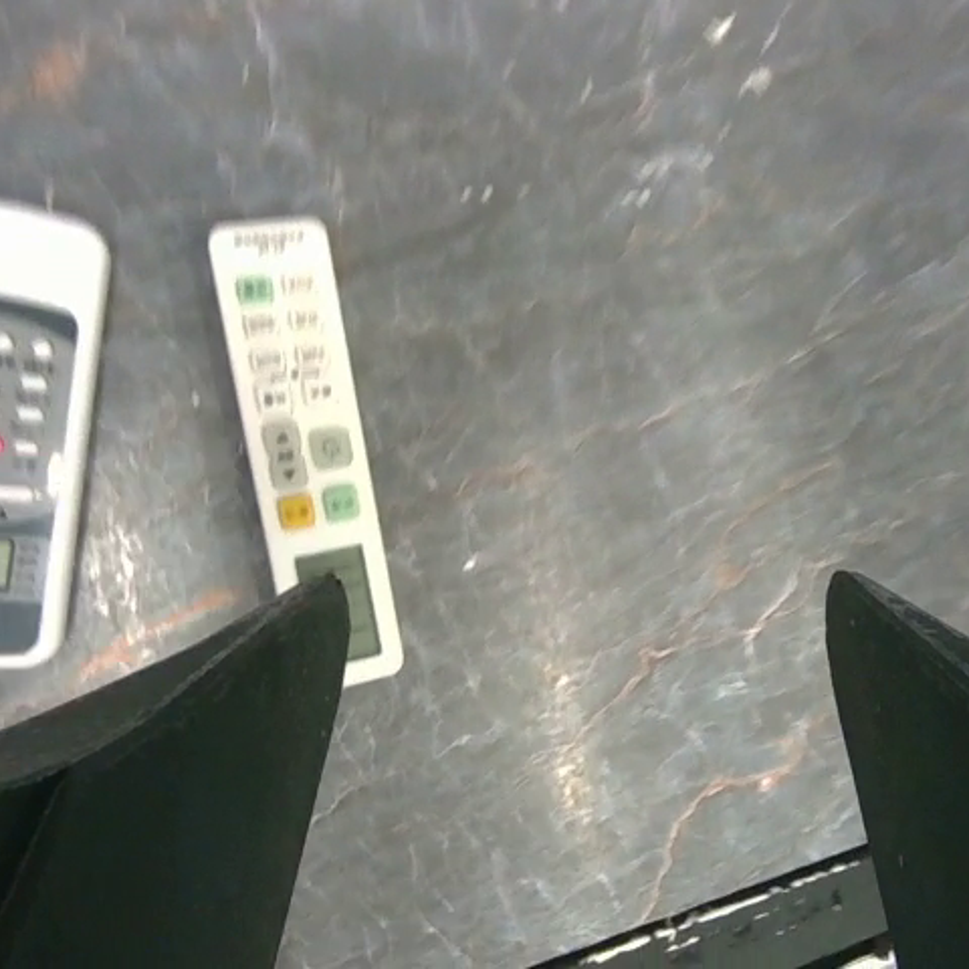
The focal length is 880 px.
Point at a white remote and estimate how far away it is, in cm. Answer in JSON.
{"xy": [275, 281], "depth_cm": 26.8}
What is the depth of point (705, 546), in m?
0.35
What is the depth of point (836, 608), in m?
0.14
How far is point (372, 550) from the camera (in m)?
0.28
